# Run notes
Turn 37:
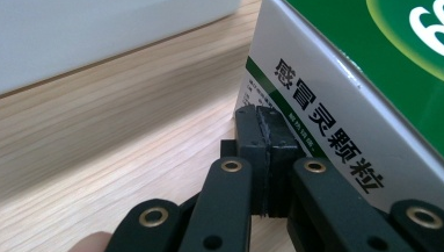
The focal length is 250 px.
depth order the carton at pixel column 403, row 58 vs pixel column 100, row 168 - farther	pixel column 100, row 168
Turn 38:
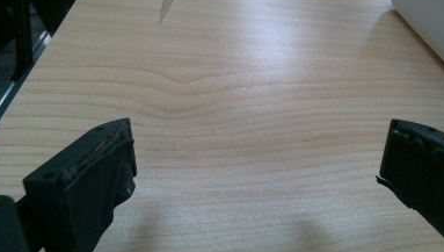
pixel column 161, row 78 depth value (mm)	162
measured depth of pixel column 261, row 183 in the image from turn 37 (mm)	80
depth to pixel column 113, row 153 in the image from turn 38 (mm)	73
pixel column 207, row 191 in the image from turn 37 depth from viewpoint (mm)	62
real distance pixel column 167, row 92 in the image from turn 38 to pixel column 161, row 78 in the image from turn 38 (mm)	13
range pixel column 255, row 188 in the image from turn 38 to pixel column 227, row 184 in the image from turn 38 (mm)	14
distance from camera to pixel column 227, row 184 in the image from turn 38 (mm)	122
